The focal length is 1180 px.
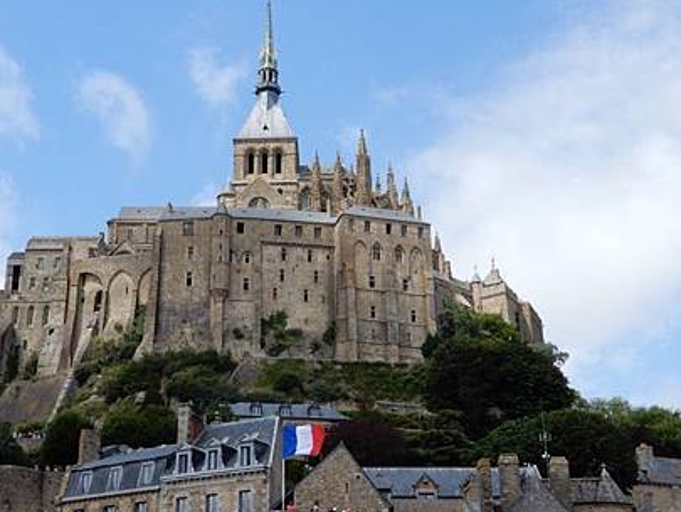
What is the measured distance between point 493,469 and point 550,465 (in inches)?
242

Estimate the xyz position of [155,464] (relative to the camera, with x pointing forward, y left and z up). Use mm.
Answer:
(42704, 6760, -7599)

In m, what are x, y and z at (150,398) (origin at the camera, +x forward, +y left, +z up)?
(73.47, 11.93, -8.93)

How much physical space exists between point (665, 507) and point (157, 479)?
23.0 metres

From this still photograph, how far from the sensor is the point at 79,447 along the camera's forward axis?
171ft

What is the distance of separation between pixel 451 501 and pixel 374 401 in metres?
34.1

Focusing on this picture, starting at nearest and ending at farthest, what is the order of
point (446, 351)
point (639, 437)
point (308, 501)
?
point (308, 501) → point (639, 437) → point (446, 351)

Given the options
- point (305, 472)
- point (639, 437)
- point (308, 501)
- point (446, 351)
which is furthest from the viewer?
point (446, 351)

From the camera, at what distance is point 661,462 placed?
5526 centimetres

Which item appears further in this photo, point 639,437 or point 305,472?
point 639,437

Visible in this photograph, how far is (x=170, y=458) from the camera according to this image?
4243cm

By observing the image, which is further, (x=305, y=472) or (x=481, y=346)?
(x=481, y=346)

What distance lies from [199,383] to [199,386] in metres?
0.89

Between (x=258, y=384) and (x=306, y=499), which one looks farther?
(x=258, y=384)

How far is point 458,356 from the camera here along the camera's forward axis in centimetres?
7229

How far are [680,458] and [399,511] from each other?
85.1ft

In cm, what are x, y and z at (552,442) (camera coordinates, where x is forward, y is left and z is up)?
(5551, -988, -869)

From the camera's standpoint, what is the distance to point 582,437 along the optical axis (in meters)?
56.1

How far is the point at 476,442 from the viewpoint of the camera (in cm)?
6238

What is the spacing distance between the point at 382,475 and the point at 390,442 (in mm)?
11811

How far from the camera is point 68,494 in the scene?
44062mm

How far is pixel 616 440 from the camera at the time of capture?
56.4 m

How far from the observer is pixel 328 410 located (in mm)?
63559
